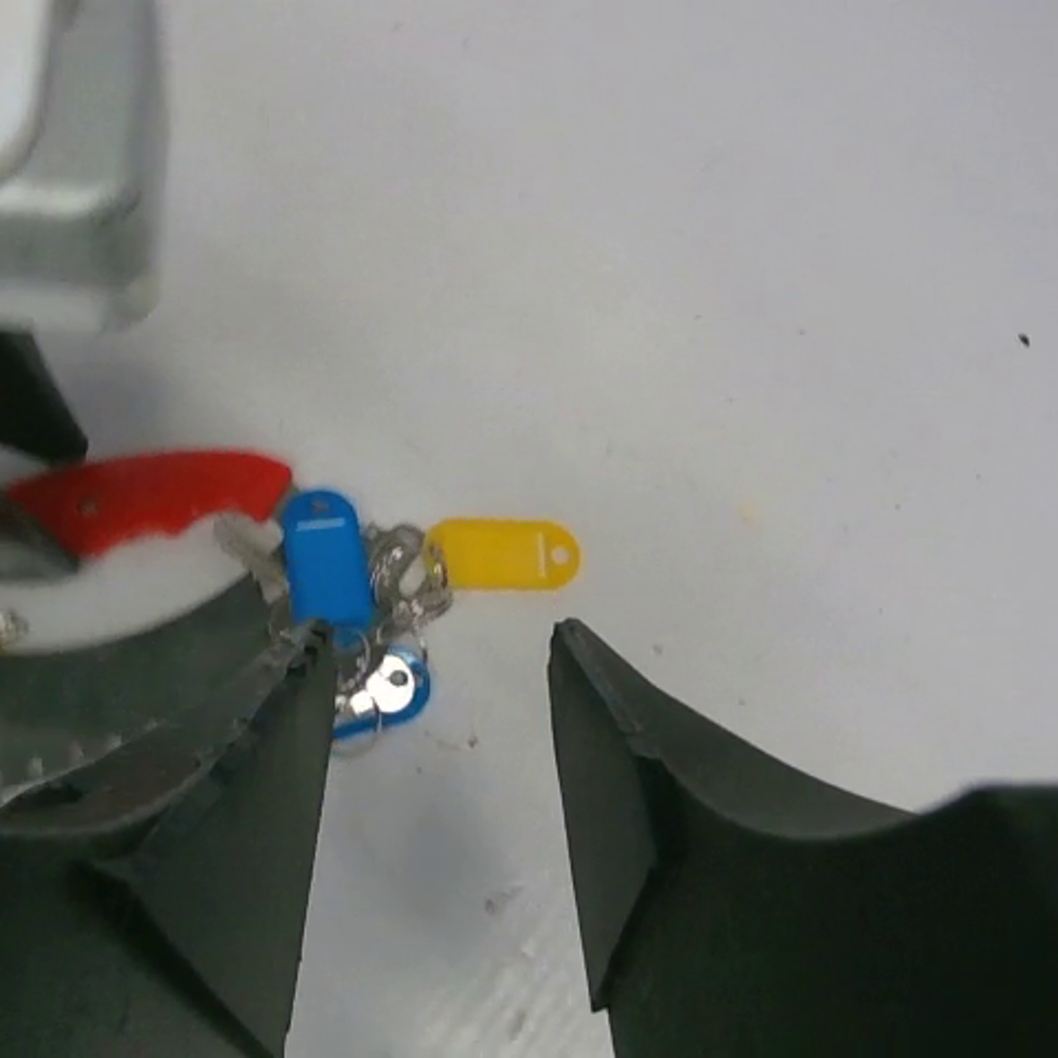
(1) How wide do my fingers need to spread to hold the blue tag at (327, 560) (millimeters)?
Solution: Around 23 mm, I'd say.
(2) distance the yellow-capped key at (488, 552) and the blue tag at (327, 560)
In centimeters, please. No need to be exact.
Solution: About 5 cm apart.
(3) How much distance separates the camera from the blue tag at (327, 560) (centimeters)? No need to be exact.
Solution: 25 cm, roughly.
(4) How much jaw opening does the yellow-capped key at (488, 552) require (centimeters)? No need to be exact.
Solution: That'd be about 2 cm.
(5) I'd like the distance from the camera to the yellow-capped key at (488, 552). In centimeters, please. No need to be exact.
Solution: 26 cm or so.
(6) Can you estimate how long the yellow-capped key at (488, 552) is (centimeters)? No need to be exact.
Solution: 4 cm, roughly.
